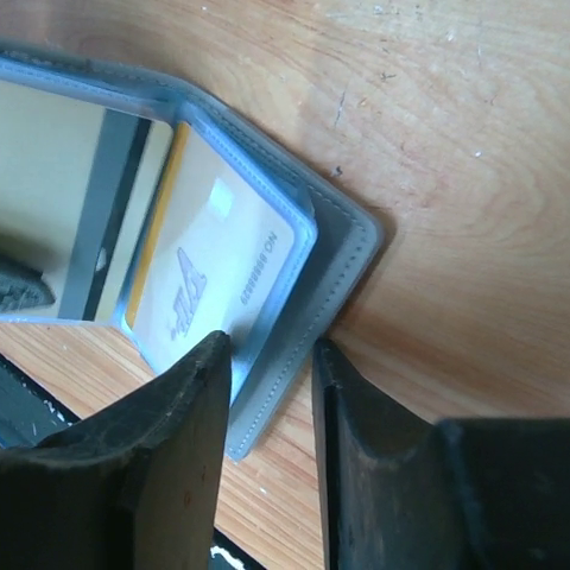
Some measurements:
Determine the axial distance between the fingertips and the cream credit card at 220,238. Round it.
2 cm ahead.

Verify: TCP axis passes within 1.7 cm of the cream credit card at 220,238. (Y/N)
N

